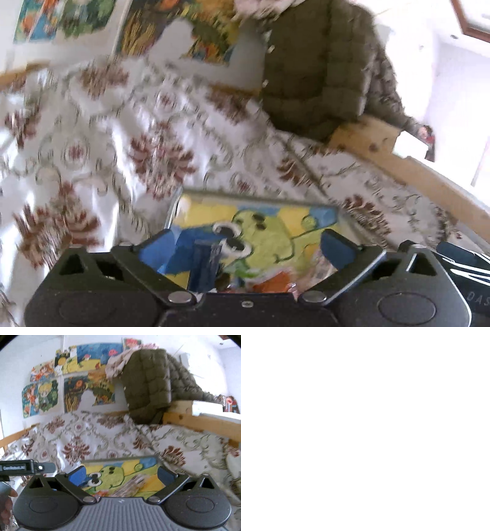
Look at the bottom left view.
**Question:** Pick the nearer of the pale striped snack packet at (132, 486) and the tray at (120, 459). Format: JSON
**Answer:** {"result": "pale striped snack packet"}

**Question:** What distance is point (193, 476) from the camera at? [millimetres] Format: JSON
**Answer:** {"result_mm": 255}

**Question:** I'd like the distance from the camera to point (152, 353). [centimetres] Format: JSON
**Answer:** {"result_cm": 59.3}

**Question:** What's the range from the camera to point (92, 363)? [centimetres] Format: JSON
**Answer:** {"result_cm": 90.6}

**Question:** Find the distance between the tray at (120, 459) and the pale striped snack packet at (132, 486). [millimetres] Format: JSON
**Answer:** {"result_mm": 185}

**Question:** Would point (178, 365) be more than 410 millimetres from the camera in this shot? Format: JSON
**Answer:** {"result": true}

